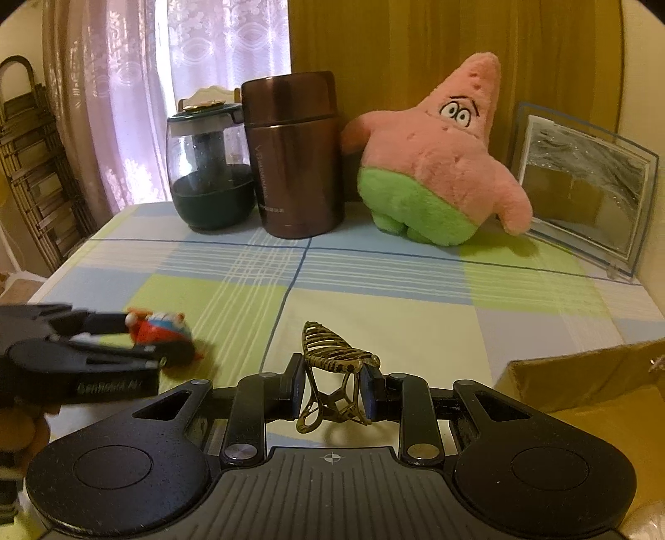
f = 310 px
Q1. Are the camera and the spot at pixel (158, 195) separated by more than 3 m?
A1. nope

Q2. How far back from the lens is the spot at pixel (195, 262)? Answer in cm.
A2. 33.7 cm

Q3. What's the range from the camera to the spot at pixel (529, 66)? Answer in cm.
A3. 27.1 cm

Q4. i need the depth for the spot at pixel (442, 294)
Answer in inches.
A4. 10.9 in

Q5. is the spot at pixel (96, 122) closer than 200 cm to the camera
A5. yep

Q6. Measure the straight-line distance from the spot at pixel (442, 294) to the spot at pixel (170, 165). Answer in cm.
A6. 37.1 cm

